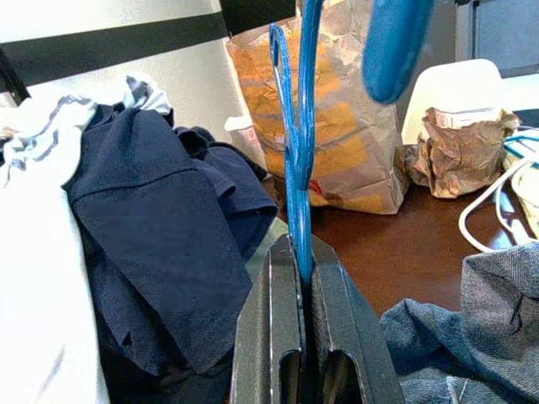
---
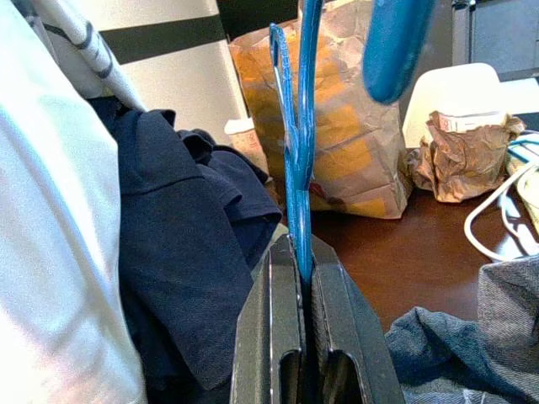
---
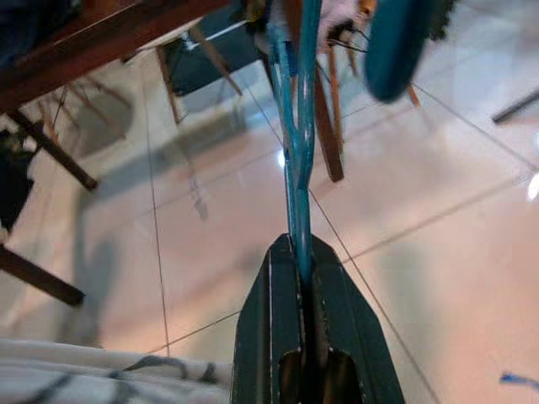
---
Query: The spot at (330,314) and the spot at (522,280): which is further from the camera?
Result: The spot at (522,280).
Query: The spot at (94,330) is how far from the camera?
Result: 40.5 inches.
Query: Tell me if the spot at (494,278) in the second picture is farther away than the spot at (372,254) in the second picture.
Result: No.
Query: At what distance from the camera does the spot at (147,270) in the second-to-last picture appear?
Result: 10.0 inches.
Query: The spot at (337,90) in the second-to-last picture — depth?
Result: 15.1 inches.
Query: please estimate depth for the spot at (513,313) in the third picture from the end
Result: 6.7 inches.
